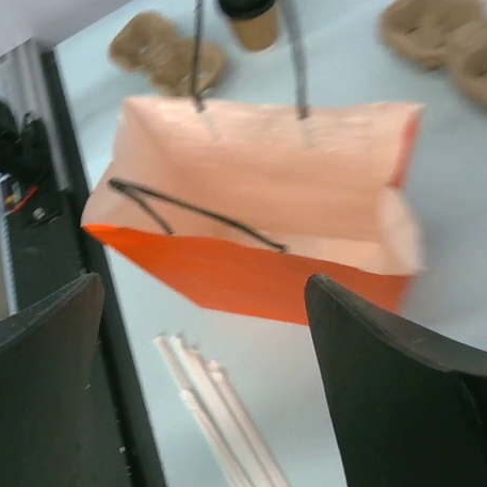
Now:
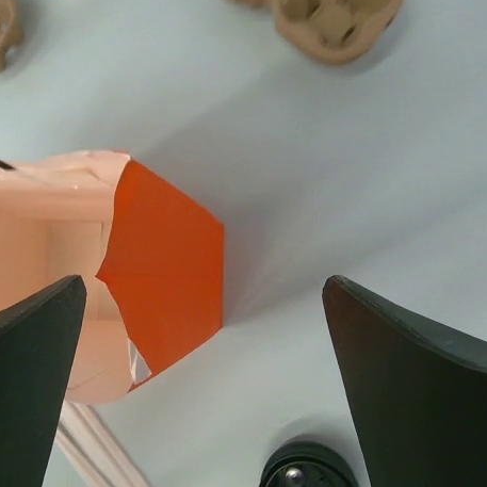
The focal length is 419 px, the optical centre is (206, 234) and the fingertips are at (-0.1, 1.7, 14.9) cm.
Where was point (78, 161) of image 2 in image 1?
[367, 112]
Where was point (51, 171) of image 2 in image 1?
[336, 123]
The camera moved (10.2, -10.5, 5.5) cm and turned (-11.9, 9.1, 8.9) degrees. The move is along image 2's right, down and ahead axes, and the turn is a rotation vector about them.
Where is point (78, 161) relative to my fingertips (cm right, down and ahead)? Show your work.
Match in image 1: (367, 112)
Lens distortion: small
Without the rotation = (367, 112) rotated by (11.9, -9.1, -8.9) degrees = (277, -2)
Shift in x = 277 - 78 = 199 px
Pixels from centre = 277 - 206 = 71 px
Depth = (focal length * move right - pixels from centre * move ahead) / shift = (419 * 10.2 - 71 * 5.5) / 199 = (4273.8 - 390.5) / 199 = 3883.3 / 199 = 19.5 cm
Right of the camera = (x - centre x) * depth / focal length = (78 - 206) * 19.5 / 419 = -6.0 cm
Down from the camera = (y - centre y) * depth / focal length = (161 - 234) * 19.5 / 419 = -3.4 cm
From the fingertips = (right, down, depth) - fingertips = (-6.0, -3.4, 19.5) - (-0.1, 1.7, 14.9) = (-5.9, -5.1, 4.6) cm
Between the fingers? no
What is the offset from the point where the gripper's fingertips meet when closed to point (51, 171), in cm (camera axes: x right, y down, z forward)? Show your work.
Match in image 1: (336, 123)
Lens distortion: small
Without the rotation = (336, 123) rotated by (11.9, -9.1, -8.9) degrees = (247, 14)
Shift in x = 247 - 51 = 196 px
Pixels from centre = 247 - 206 = 41 px
Depth = (focal length * move right - pixels from centre * move ahead) / shift = (419 * 10.2 - 41 * 5.5) / 196 = (4273.8 - 225.5) / 196 = 4048.3 / 196 = 20.7 cm
Right of the camera = (x - centre x) * depth / focal length = (51 - 206) * 20.7 / 419 = -7.7 cm
Down from the camera = (y - centre y) * depth / focal length = (171 - 234) * 20.7 / 419 = -3.1 cm
From the fingertips = (right, down, depth) - fingertips = (-7.7, -3.1, 20.7) - (-0.1, 1.7, 14.9) = (-7.6, -4.8, 5.8) cm
Between the fingers? no
